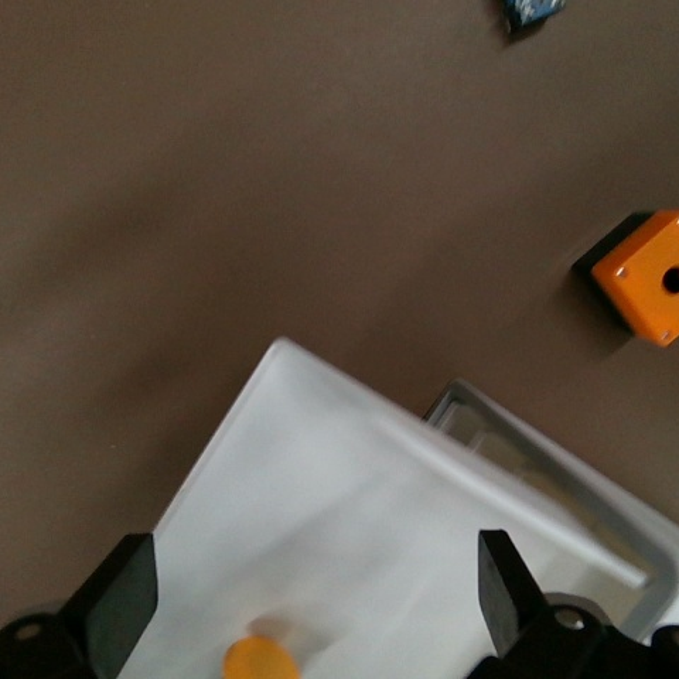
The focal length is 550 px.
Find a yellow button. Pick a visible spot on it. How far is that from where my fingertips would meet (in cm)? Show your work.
Where the fingertips would meet: at (318, 541), depth ≈ 16.4 cm
Yellow button: at (252, 658), depth ≈ 25.4 cm
Ahead = object depth − fingertip depth = 25.4 − 16.4 = 9.0 cm
Right of the fingertips ≈ -3.7 cm
Down from the fingertips ≈ 8.9 cm
Straight-line distance = √(ahead² + right² + down²) = √(9.0² + (-3.7)² + 8.9²) = 13.2 cm
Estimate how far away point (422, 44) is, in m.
0.41
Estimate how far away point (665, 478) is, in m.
0.53
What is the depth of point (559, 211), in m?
0.46
